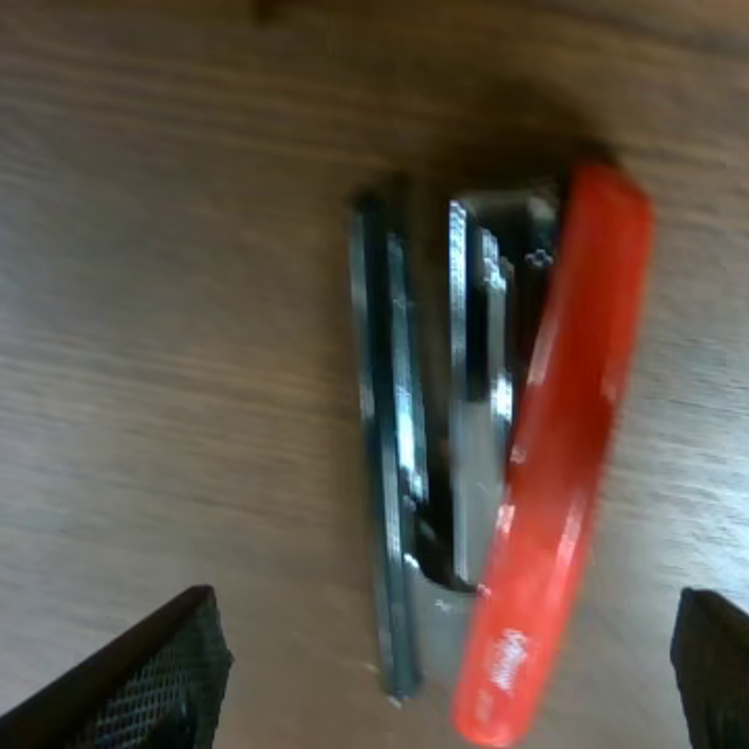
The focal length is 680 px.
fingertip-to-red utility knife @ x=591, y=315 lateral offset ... 1.8 cm to the right
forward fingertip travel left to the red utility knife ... 1.3 cm
